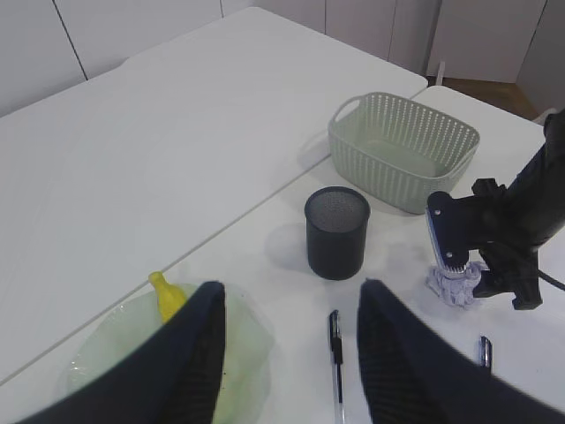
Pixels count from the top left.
Q1. What tool-frame translation puts the tip on the pen, in millimeters? No need to be exact. Digits only. Use signs: + is left and down and forward.
A1. [-58, +287, +316]

Q2. Is the holder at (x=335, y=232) on the left or right of the gripper as seen in the photo?
A2. right

Q3. How much farther forward along the tool axis is the holder than the fingertips, in millimeters? No need to be exact. Digits only.
A3. 372

